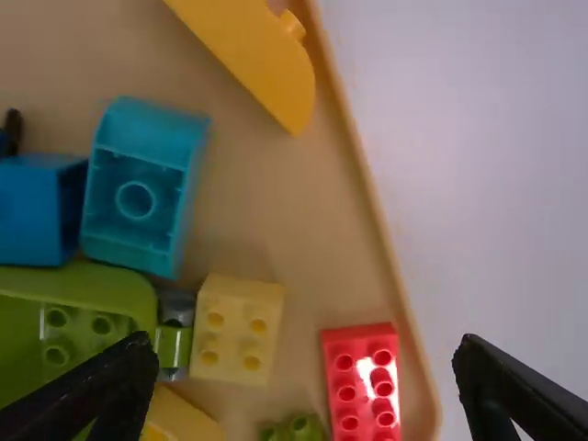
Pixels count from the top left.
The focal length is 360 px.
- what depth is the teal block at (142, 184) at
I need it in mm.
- About 119 mm
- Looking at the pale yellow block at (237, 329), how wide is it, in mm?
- About 32 mm
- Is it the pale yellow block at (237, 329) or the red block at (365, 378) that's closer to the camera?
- The pale yellow block
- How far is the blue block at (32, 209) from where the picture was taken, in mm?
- About 110 mm
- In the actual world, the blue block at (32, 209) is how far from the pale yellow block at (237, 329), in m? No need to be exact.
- About 0.08 m
